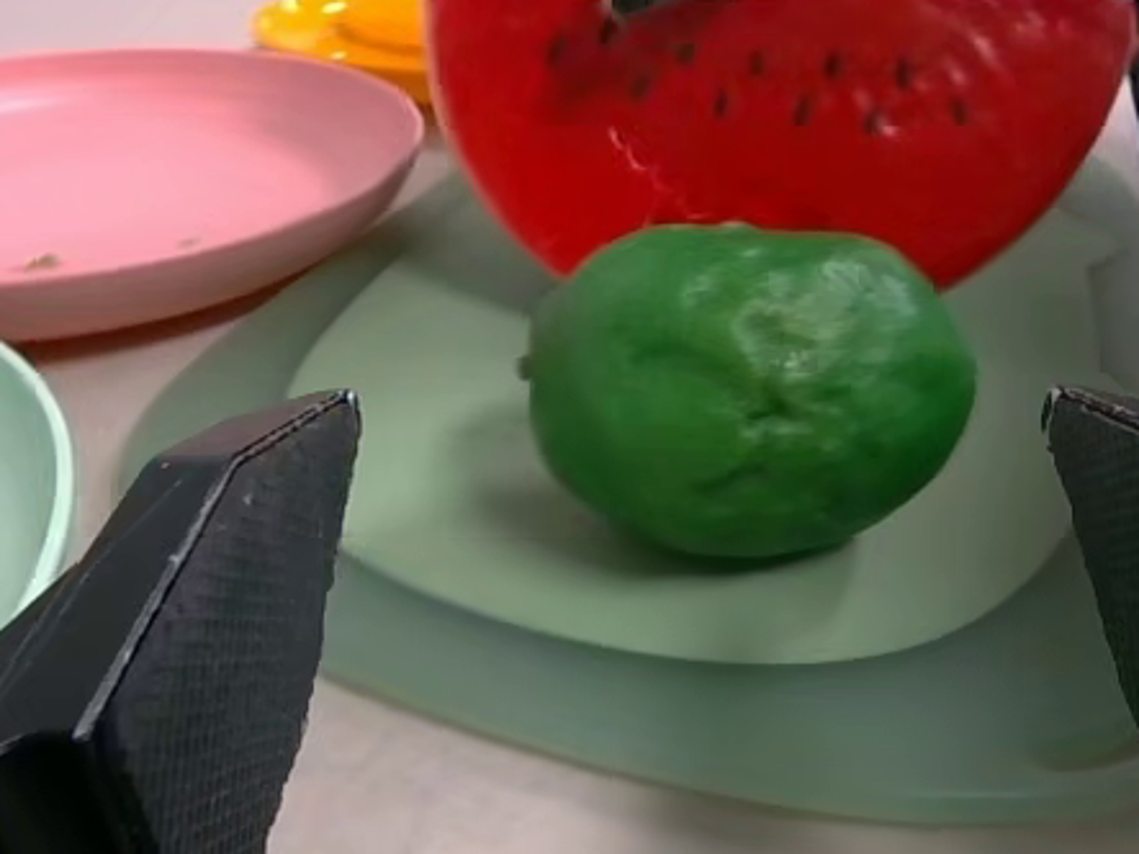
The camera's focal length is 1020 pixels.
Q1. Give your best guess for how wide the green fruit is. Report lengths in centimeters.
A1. roughly 7.0 centimetres

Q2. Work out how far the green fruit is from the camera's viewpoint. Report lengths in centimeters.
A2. roughly 14.2 centimetres

